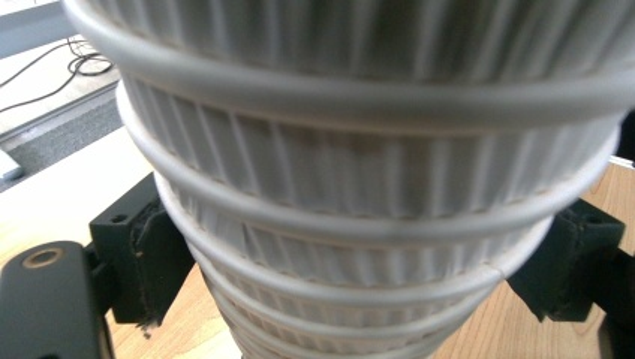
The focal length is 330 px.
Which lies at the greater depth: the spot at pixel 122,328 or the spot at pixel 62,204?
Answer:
The spot at pixel 62,204 is deeper.
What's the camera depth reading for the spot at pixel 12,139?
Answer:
Its depth is about 4.4 ft.
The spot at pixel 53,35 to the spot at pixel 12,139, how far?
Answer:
Estimated: 1.6 ft.
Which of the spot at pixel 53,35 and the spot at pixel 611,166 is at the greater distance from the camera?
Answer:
The spot at pixel 53,35 lies farther out.
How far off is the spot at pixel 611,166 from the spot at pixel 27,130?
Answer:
roughly 6.2 ft
